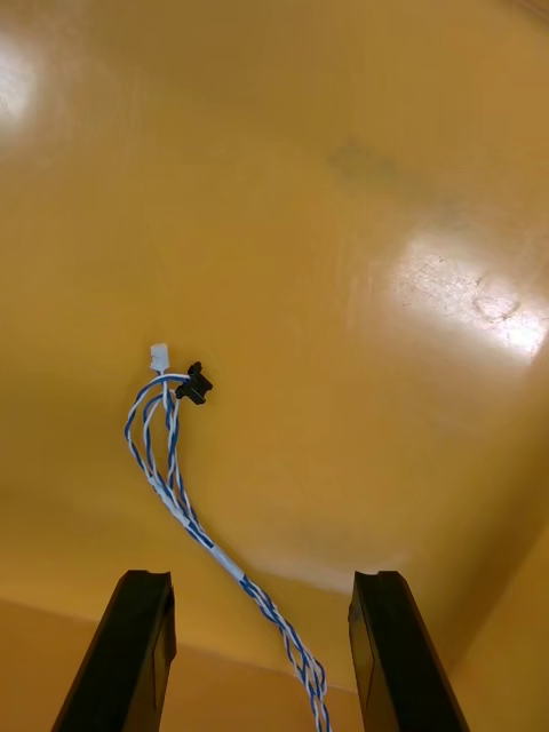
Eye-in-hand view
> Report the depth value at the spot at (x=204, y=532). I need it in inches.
~6.8in
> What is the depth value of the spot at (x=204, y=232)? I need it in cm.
~14.9cm
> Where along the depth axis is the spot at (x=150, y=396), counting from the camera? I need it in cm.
~16.0cm
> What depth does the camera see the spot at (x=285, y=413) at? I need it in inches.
~6.6in
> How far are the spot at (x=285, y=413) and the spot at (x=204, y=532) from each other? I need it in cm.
~5.6cm
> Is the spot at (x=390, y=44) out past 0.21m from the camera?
nope
